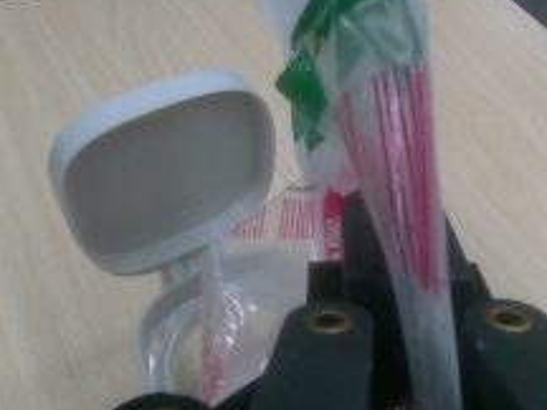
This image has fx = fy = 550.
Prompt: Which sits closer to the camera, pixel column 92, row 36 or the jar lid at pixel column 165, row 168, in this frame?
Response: The nearer one is the jar lid at pixel column 165, row 168.

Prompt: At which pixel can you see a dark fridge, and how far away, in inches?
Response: I can't answer that: there isn't a dark fridge in the photo.

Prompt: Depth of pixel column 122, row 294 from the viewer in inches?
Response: Pixel column 122, row 294 sits about 12.8 inches away.

